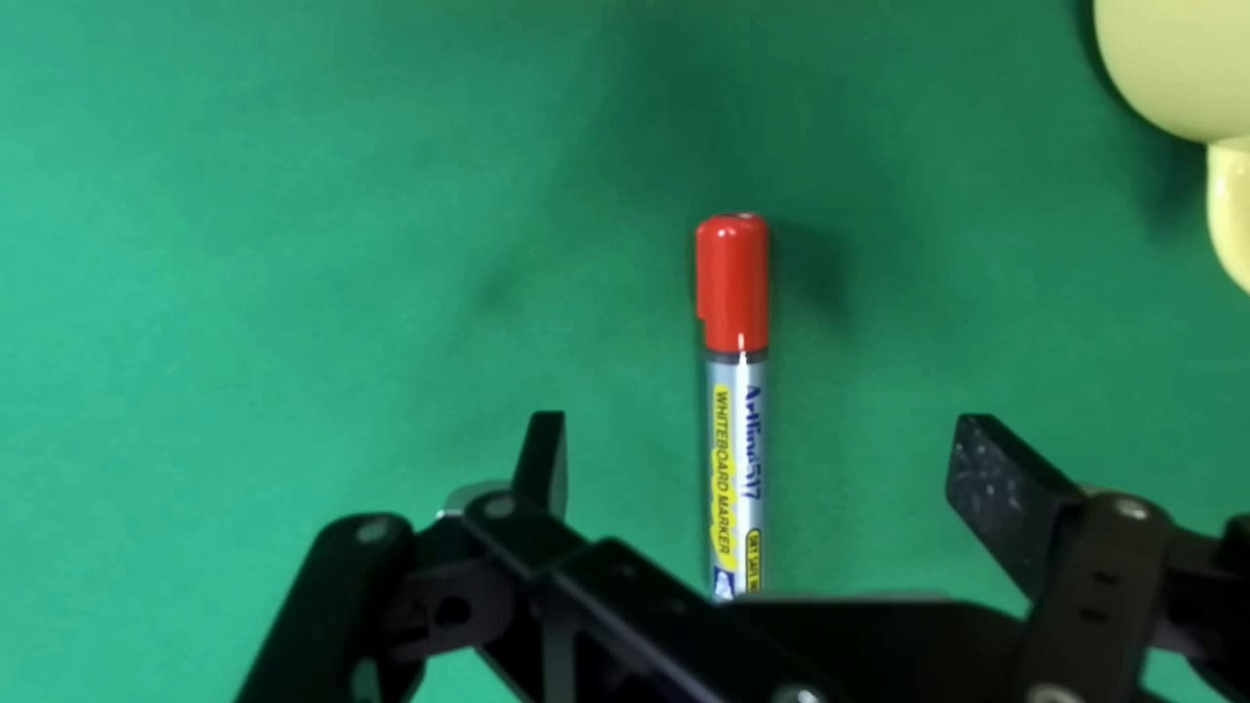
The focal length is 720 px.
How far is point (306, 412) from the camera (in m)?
0.216
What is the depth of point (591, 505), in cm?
23.0
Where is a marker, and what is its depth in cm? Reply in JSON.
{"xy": [733, 292], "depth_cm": 19.6}
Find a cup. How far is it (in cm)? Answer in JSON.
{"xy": [1187, 69], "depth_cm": 16.0}
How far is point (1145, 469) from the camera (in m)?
0.232
